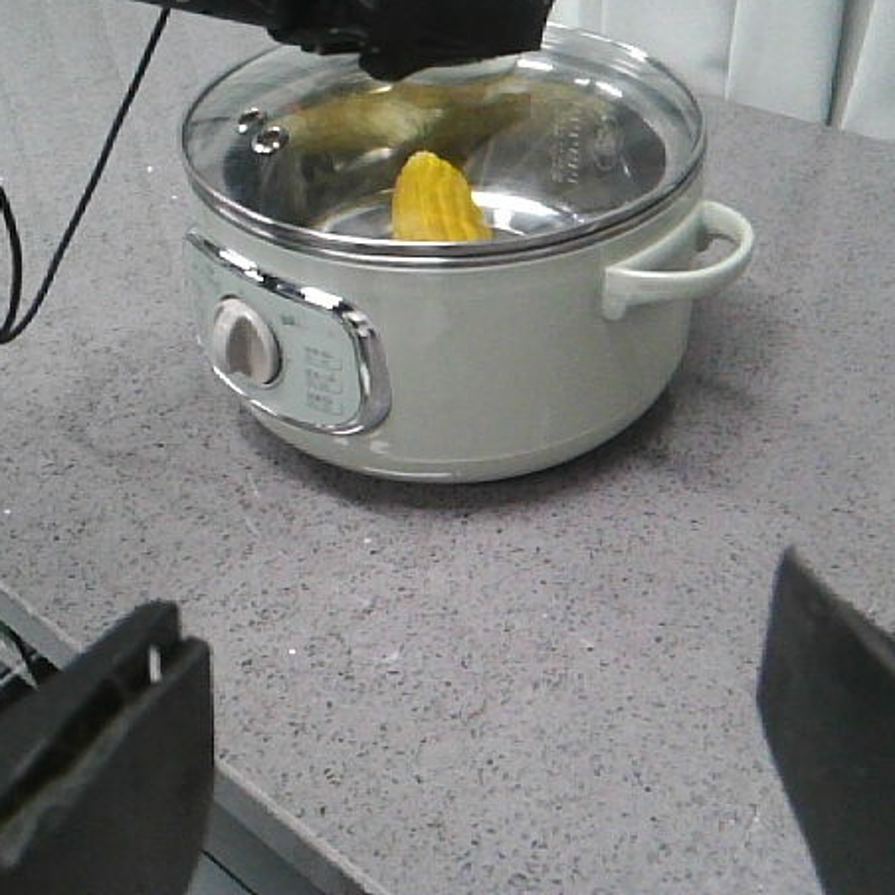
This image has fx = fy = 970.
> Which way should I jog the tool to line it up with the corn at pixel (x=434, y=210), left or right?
left
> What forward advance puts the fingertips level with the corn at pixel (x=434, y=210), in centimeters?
37.9
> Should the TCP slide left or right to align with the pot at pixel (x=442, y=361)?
left
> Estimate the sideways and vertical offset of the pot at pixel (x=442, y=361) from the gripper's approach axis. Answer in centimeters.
left 1.3 and down 5.2
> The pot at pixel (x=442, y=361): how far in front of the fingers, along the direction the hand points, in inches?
10.7
